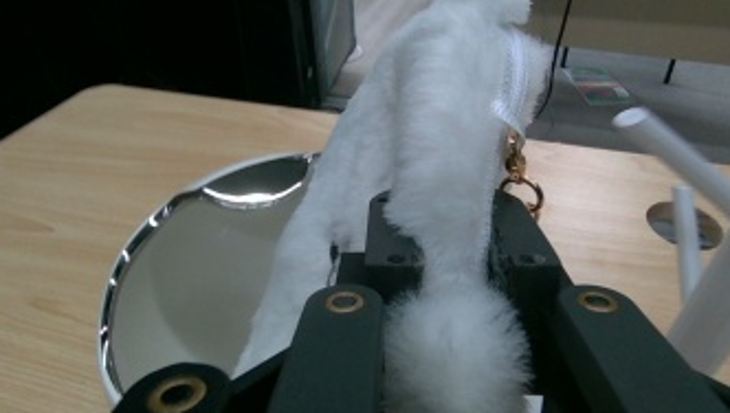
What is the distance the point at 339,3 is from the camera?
1.726 metres

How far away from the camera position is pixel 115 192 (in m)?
0.373

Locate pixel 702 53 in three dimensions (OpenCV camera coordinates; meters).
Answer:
(0.940, -0.426, 1.247)

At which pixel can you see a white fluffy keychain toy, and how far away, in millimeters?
(432, 159), 100 millimeters

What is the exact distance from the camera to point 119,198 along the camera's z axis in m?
0.366

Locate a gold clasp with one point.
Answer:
[517, 174]

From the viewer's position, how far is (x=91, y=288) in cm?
30.2

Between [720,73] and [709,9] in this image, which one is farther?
[720,73]

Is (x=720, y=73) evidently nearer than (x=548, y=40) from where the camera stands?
No

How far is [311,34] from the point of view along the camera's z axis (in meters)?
1.476

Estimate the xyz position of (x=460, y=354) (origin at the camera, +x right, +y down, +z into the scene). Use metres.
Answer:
(0.016, 0.024, 0.077)

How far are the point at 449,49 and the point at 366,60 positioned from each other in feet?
6.438

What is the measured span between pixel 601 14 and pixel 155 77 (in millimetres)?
1204

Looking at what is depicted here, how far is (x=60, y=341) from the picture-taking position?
10.78 inches

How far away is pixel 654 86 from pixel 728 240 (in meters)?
2.007

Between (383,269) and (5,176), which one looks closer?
(383,269)

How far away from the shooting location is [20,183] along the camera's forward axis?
15.19 inches

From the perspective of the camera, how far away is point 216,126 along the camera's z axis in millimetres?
441
